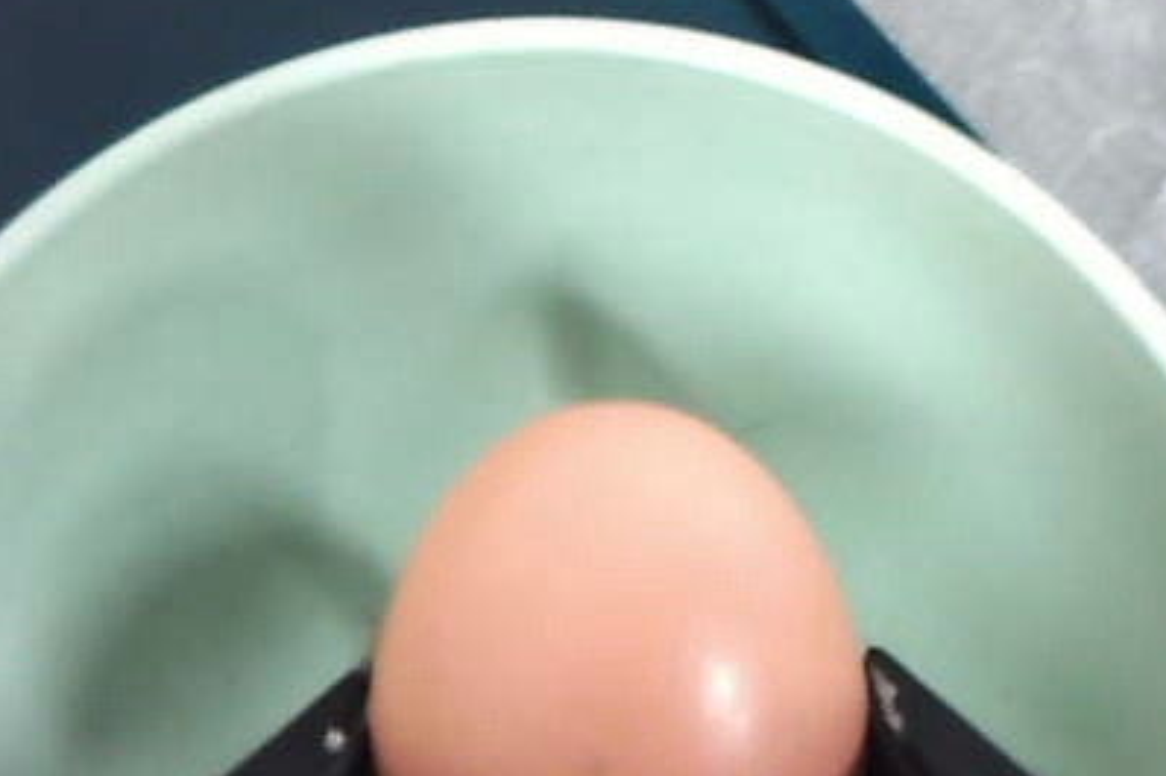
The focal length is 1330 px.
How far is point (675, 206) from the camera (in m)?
0.143
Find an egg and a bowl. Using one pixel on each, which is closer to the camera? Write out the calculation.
Egg: pixel (616, 715), depth ≈ 9.9 cm
Bowl: pixel (115, 505), depth ≈ 14.2 cm
Comparison: 9.9 < 14.2
Closer: egg
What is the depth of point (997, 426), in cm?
14.0
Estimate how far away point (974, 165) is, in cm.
12.5
